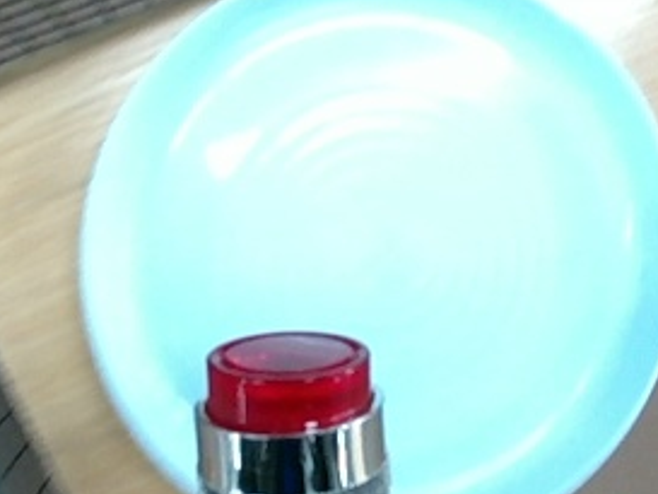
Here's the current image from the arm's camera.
Q: Depth reading at the surface at <160, 160>? A rough figure will do.
A: ~291 mm.
Q: What's the camera's distance to the surface at <273, 78>? A rough figure will do.
A: ~296 mm.
Q: Find the distance between the surface at <121, 333> and the camera. A rough figure will do.
A: ~285 mm.
Q: From this vantage point, how far off is the surface at <611, 169>? A rough figure will do.
A: ~306 mm.
Q: How far away does the surface at <331, 97> sit from the point where this was shot? A rough figure will do.
A: ~300 mm.
